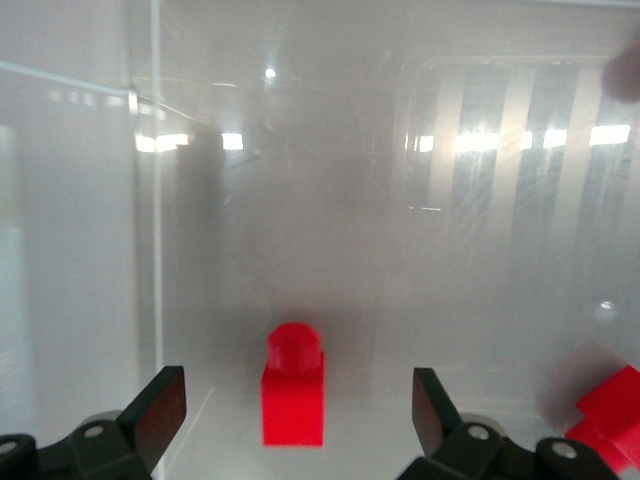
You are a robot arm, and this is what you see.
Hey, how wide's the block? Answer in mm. That'd be about 30 mm.
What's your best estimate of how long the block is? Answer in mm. Around 61 mm long.
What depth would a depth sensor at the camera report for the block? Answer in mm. Depth: 186 mm.
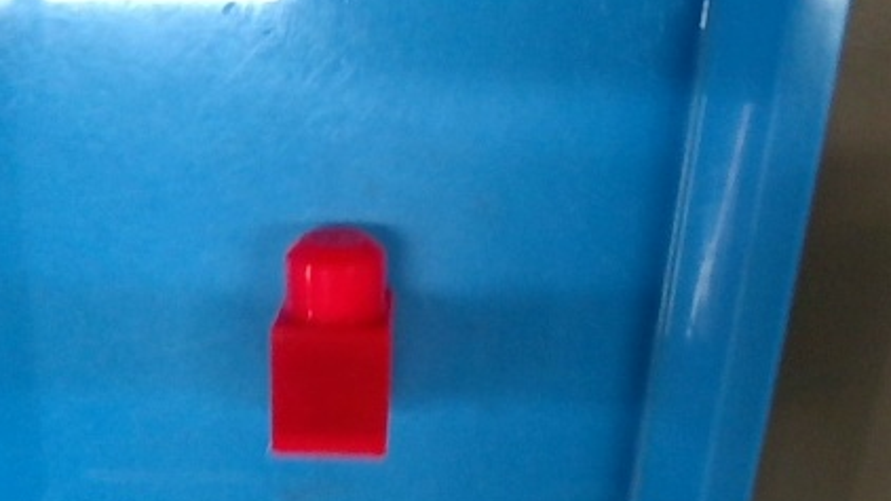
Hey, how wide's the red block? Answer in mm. That'd be about 31 mm.
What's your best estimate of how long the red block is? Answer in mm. Around 61 mm long.
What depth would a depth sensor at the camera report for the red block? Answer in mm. Depth: 211 mm.
